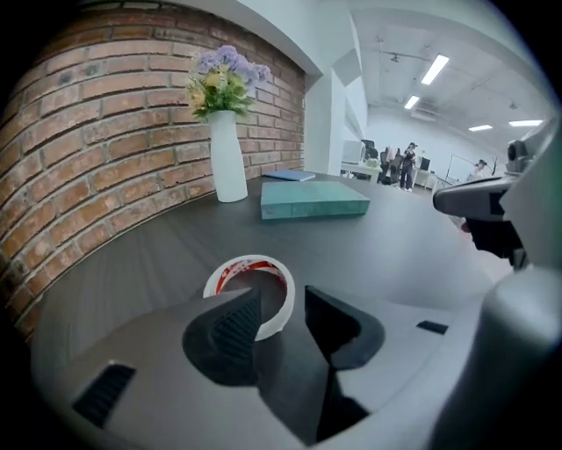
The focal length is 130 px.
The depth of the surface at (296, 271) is 16 cm.
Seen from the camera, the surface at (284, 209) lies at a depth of 27 cm.
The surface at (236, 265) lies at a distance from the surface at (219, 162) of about 28 cm.
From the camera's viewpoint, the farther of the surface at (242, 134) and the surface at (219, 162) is the surface at (242, 134).
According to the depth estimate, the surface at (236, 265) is 15 cm from the camera.
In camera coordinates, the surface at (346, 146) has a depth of 122 cm.
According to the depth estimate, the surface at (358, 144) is 115 cm from the camera.
